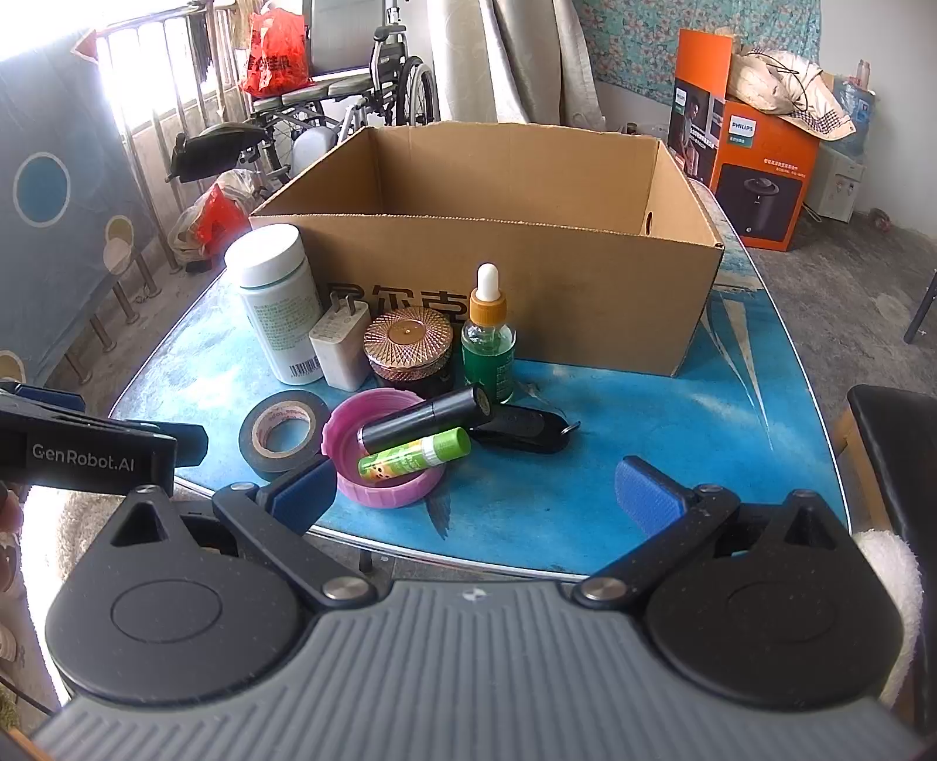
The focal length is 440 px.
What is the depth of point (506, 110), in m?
1.24
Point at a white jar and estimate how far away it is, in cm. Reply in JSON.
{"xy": [268, 265], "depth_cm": 24.0}
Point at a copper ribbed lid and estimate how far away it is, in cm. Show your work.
Pixel: (408, 345)
Edge pixels: (363, 343), (451, 343)
Apparent size = 451 - 363 = 88 px
Real size ≈ 5.7 cm
Distance = focal length * real size / apparent size = 440 * 5.7 / 88 = 28.5 cm
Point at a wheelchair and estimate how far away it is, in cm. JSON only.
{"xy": [359, 57], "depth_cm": 145.6}
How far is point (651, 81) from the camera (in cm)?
161.0
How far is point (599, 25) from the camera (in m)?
1.48
